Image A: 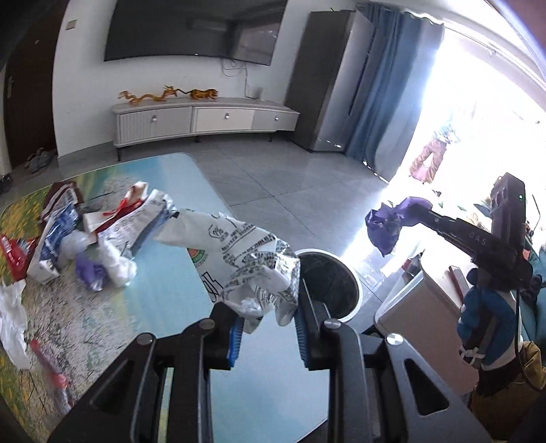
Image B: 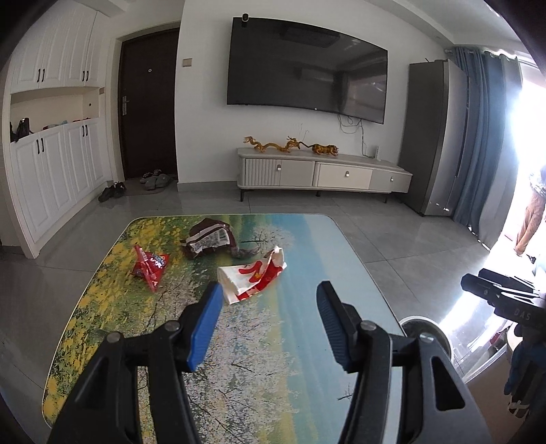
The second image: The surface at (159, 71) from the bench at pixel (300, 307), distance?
2.690m.
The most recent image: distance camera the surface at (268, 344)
0.253m.
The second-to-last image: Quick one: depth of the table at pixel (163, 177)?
0.375m.
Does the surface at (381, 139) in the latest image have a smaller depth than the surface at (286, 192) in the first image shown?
Nope.
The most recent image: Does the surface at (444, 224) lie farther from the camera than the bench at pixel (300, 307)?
Yep.
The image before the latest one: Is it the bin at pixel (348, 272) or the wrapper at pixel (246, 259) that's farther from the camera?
The bin.
